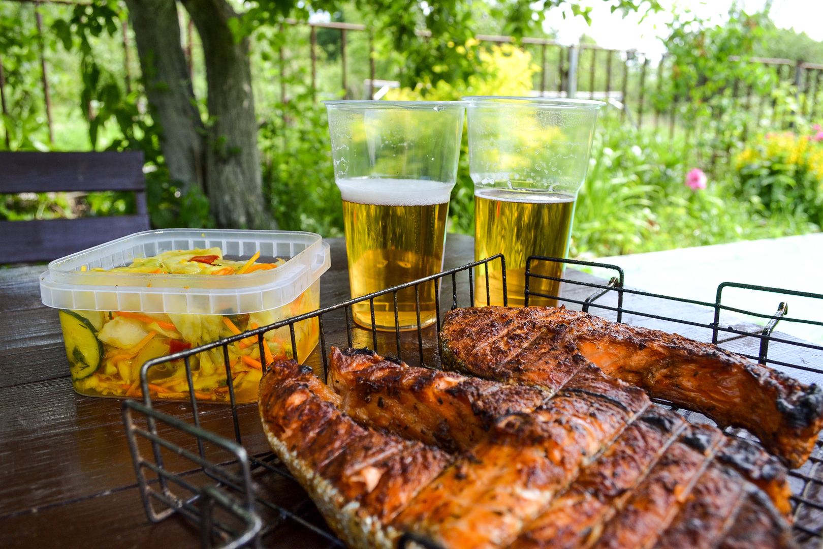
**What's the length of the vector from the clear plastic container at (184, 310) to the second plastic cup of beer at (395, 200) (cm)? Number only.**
16.8

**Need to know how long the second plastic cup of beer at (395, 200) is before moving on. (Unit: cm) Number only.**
15.7

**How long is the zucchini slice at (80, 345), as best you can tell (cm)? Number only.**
3.8

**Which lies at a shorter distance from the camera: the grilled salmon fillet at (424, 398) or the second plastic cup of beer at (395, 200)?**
grilled salmon fillet

